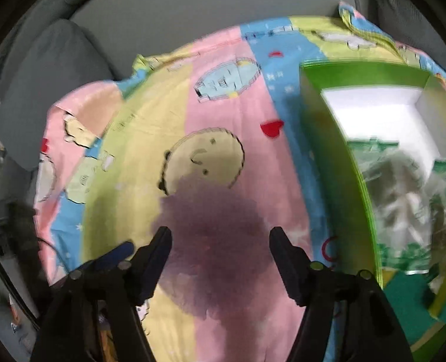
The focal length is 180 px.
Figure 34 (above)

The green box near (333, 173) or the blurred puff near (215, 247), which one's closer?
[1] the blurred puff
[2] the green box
2
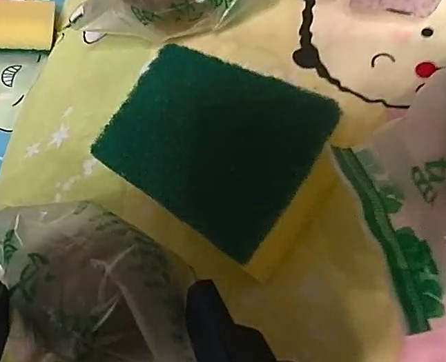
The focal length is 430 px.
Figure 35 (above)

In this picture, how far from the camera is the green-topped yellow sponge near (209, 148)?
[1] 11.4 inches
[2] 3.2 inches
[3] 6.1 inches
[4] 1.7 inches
3
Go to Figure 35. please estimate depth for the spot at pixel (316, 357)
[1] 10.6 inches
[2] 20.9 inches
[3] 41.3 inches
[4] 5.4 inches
4
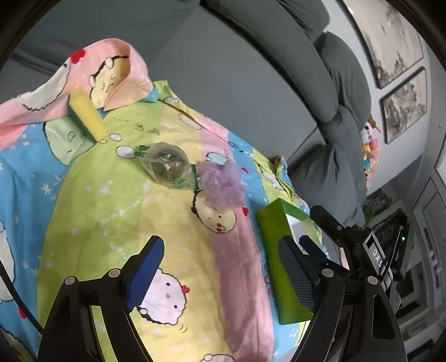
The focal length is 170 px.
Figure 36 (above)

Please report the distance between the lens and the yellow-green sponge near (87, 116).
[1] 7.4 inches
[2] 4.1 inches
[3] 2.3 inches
1
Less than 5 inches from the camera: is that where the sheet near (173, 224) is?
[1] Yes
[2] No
2
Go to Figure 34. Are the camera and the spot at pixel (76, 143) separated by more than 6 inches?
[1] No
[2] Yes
2
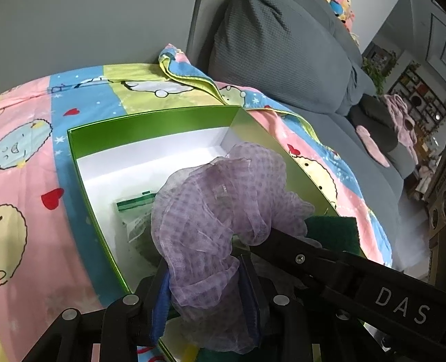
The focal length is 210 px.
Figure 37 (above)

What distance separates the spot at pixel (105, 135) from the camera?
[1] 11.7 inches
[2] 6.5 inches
2
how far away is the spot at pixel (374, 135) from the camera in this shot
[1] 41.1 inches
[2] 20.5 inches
1
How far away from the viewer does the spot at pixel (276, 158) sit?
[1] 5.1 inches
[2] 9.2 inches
1
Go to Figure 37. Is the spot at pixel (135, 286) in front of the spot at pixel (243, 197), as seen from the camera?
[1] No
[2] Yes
1
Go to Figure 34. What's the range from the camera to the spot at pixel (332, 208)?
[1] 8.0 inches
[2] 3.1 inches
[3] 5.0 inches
3
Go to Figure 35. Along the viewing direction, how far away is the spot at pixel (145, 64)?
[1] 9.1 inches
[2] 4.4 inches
1
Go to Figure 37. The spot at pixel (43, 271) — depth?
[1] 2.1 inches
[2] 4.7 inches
2
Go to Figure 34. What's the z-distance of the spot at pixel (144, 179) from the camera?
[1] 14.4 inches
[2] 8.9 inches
2
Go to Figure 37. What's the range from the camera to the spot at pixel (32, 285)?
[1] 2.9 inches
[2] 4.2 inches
2
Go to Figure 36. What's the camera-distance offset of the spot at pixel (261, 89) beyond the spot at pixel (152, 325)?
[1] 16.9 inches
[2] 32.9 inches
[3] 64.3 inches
1
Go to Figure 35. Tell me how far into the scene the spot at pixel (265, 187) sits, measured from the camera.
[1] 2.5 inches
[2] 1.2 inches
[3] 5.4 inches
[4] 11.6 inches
3
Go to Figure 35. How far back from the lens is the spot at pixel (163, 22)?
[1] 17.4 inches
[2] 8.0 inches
2
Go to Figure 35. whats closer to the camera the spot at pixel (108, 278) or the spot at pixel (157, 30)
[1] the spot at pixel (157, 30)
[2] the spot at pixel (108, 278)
2
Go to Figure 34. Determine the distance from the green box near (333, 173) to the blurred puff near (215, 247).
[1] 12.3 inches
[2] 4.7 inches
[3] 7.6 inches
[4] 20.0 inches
2
